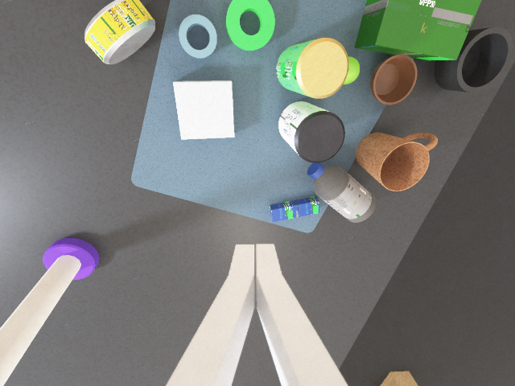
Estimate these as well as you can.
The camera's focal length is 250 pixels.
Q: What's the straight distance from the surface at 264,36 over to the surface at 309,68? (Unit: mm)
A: 117
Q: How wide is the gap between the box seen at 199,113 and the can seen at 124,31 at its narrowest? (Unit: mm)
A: 61
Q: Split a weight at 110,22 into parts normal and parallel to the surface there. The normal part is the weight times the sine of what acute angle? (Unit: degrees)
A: 83
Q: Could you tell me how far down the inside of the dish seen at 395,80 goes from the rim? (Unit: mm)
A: 27
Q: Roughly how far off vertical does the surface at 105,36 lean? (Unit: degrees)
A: 77
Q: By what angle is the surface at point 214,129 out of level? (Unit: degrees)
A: 0
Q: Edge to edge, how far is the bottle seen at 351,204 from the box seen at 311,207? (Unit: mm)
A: 10
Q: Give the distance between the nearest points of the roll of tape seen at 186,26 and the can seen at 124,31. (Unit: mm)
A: 30
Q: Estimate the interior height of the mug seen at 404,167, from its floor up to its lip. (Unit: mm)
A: 87
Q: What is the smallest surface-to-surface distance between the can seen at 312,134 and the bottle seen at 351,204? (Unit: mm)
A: 34
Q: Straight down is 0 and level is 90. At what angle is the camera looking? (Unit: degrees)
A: 28
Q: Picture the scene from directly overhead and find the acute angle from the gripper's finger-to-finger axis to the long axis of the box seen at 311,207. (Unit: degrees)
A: 8
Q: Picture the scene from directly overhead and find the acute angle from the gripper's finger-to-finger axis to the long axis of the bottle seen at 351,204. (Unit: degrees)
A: 40
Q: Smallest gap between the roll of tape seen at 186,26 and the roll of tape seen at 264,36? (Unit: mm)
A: 17
